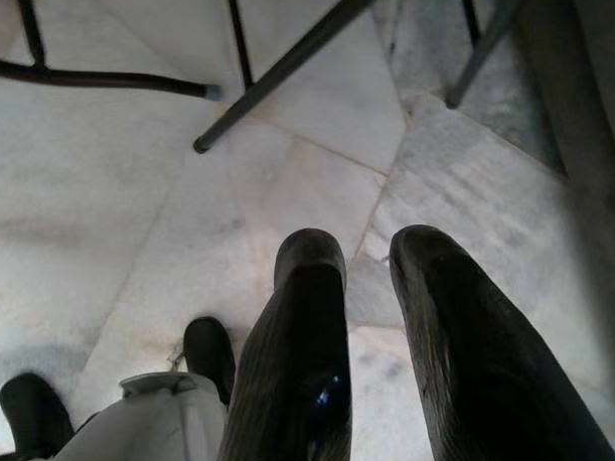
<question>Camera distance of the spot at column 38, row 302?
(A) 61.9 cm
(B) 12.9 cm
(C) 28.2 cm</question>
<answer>A</answer>
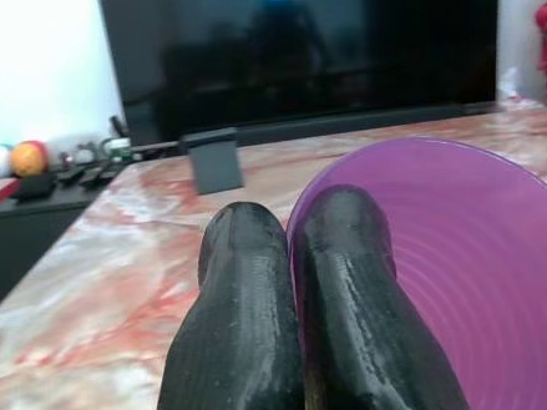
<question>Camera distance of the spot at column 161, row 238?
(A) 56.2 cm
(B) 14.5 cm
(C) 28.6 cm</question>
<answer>A</answer>
